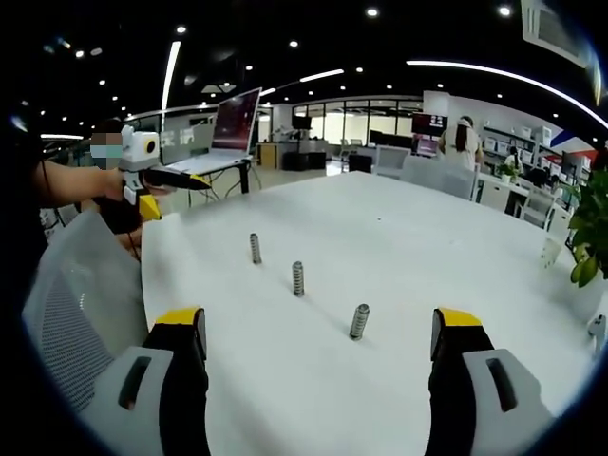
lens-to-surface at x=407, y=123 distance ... 4.85 m
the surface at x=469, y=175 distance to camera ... 0.82 m
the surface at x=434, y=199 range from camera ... 0.78 m
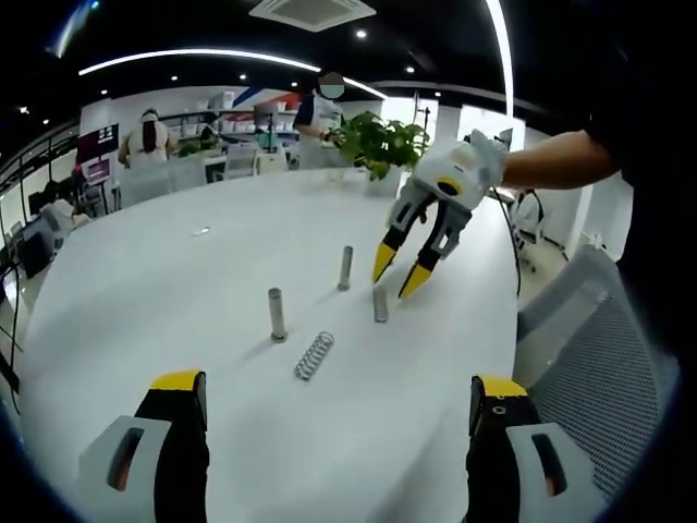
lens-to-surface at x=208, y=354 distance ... 0.18 m
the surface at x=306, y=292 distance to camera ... 0.29 m
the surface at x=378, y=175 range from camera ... 0.78 m
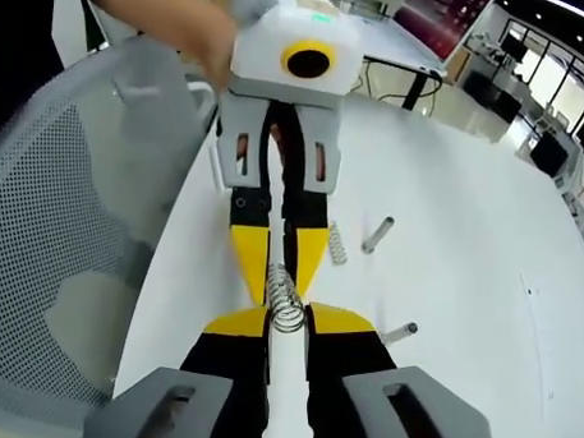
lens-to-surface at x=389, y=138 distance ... 0.49 m
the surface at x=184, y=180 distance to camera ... 0.34 m
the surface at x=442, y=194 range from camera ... 0.43 m
